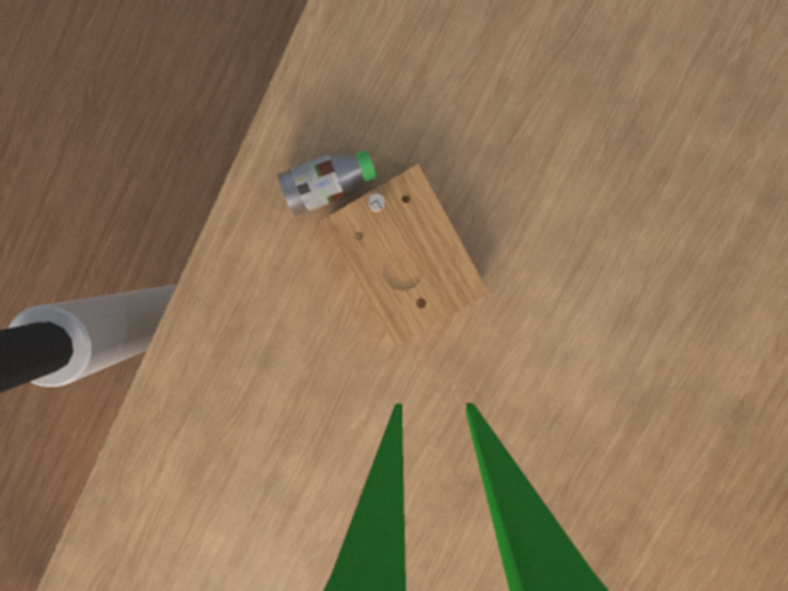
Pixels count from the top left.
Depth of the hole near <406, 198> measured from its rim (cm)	1
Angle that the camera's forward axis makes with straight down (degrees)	6
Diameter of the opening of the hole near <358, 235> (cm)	1
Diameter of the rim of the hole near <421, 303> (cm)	1
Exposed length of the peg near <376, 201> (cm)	2
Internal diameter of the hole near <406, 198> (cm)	1
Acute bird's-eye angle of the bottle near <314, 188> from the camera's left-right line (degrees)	20
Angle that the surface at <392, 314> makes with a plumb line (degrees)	90
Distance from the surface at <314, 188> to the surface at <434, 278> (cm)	15
